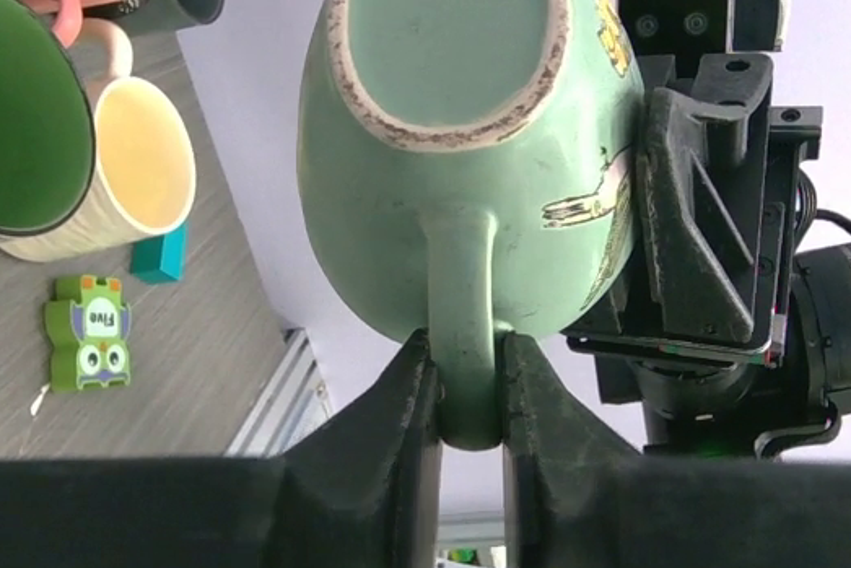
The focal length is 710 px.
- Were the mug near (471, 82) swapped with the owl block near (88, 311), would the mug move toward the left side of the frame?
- yes
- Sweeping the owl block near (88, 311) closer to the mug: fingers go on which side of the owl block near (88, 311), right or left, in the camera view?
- left
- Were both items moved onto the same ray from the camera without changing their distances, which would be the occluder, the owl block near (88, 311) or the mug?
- the mug
